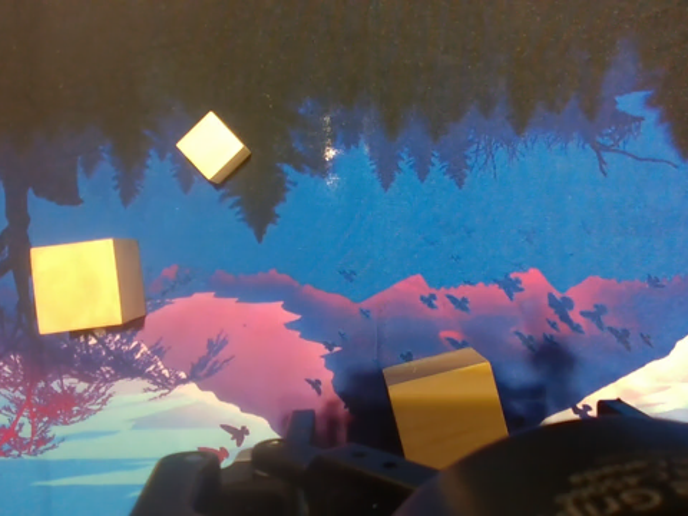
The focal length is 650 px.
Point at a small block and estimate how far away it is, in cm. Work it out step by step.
Location: (209, 145)
Edge pixels: (192, 128), (234, 169)
Size in pixels = sqrt((234 - 192)^2 + (169 - 128)^2) = 59 px
Actual size: about 3.5 cm
Distance from the camera = focal length * actual size / size in pixels = 650 * 3.5 / 59 = 38.6 cm
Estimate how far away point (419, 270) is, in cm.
42.4
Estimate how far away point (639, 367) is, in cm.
42.5
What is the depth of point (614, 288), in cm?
42.4
